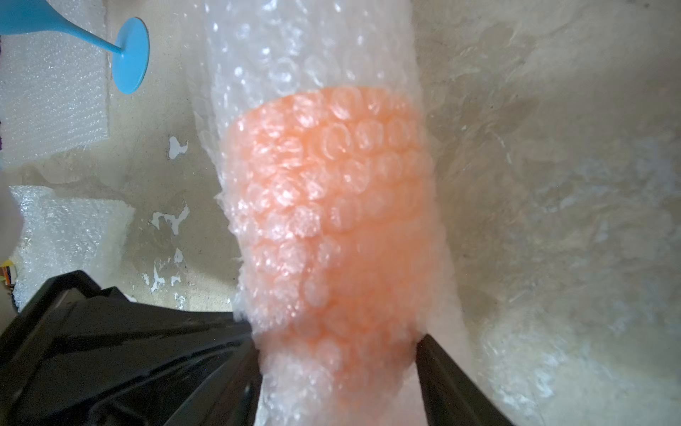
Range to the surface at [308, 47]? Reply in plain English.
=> Seen from the camera, the surface at [308, 47] lies at a depth of 2.8 in.
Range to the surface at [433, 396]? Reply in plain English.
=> Seen from the camera, the surface at [433, 396] lies at a depth of 3.2 in.
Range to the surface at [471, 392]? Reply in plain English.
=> Seen from the camera, the surface at [471, 392] lies at a depth of 2.6 in.
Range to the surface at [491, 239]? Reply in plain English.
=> Seen from the camera, the surface at [491, 239] lies at a depth of 4.8 in.
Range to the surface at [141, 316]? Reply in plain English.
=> Seen from the camera, the surface at [141, 316] lies at a depth of 4.4 in.
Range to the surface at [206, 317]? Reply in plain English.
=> Seen from the camera, the surface at [206, 317] lies at a depth of 4.7 in.
